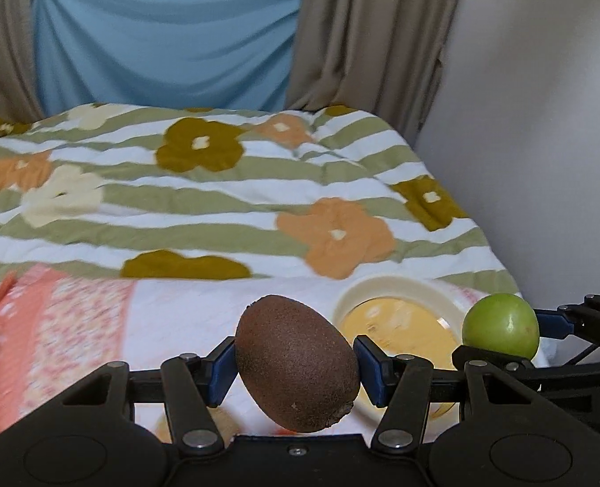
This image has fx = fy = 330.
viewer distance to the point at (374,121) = 42.9 in.
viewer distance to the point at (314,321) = 5.4 in.
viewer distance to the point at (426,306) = 15.3 in.
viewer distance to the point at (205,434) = 2.3 in.
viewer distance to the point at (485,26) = 35.4 in.
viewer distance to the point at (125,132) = 35.1 in.
